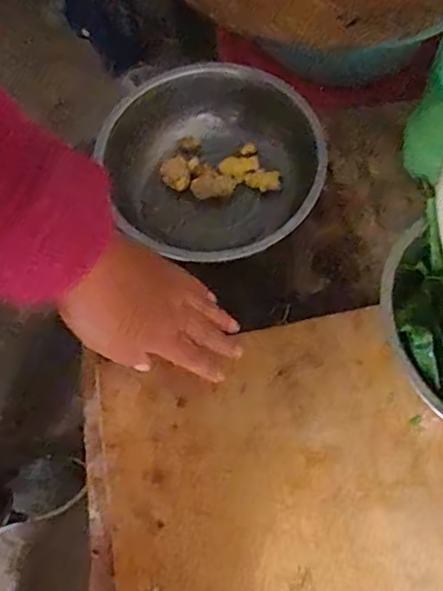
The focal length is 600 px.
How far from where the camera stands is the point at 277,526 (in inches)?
19.96

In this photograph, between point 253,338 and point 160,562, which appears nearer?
point 160,562

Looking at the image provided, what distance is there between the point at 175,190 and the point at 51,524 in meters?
0.765

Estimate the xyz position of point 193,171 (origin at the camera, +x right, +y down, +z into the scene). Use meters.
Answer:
(-0.031, -0.139, 0.662)

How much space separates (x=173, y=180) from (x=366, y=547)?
15.99 inches

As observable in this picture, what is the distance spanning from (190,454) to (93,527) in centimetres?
9.8

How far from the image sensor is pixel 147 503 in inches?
20.33

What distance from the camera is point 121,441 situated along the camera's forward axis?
0.542 metres

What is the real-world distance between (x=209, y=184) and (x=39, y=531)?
0.799 m

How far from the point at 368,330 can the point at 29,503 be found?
33.00 inches

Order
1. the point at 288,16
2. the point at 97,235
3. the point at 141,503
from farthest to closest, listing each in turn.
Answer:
the point at 288,16, the point at 141,503, the point at 97,235

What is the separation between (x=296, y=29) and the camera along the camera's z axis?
0.742 m

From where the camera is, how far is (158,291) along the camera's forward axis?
477mm

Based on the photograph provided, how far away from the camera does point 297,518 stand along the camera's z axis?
0.510 m

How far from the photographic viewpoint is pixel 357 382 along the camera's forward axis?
1.785 ft

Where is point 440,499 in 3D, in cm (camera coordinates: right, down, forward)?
(18.2, 16.6, 50.8)

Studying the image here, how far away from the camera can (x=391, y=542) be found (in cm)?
49.9

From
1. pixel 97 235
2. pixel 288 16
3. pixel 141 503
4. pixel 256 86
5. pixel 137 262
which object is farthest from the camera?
pixel 288 16

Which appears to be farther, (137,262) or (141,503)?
(141,503)

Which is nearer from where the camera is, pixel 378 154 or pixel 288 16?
pixel 378 154

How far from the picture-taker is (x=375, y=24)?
0.685 m

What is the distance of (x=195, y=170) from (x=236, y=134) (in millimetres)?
65

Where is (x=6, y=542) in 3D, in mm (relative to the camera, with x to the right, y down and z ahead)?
(-378, 431, 1148)
